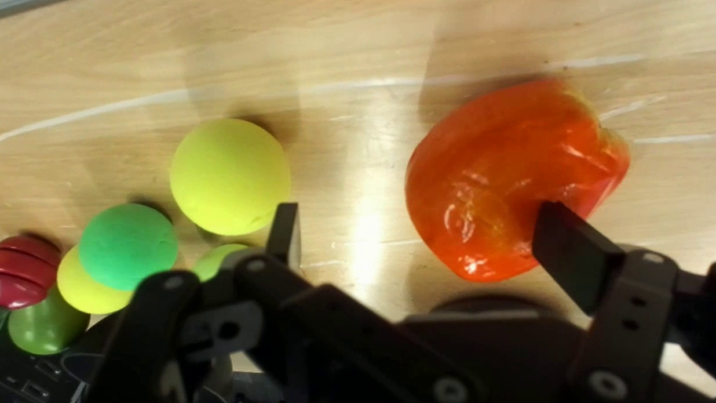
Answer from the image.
i need the depth for the yellow ball @ (230, 177)

The depth of the yellow ball @ (230, 177) is 20.2 centimetres.

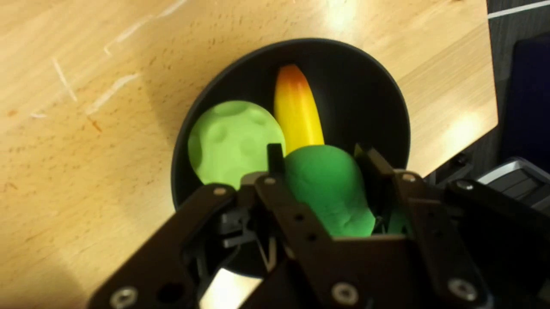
i need the depth for the smooth green fruit @ (324, 184)

The depth of the smooth green fruit @ (324, 184) is 14.1 centimetres.

